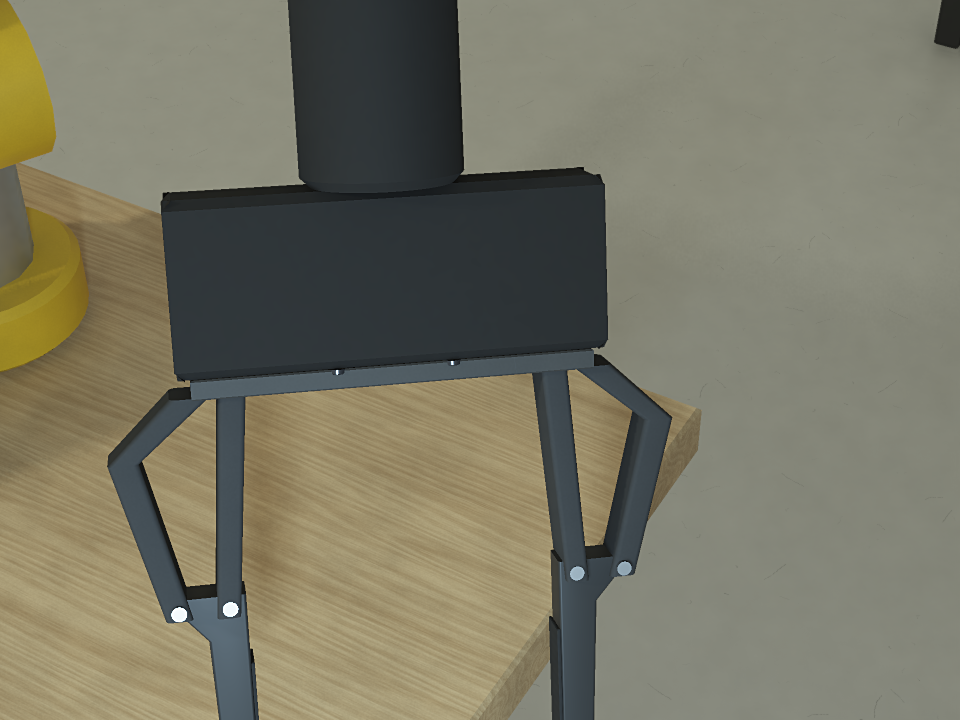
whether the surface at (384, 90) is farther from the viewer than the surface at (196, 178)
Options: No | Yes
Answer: No
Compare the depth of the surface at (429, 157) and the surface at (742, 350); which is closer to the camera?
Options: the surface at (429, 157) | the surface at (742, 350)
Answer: the surface at (429, 157)
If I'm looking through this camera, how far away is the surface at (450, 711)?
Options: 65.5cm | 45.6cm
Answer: 65.5cm
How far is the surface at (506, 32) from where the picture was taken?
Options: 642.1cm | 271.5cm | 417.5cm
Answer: 271.5cm
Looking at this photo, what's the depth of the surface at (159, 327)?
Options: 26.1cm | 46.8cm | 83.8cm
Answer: 83.8cm
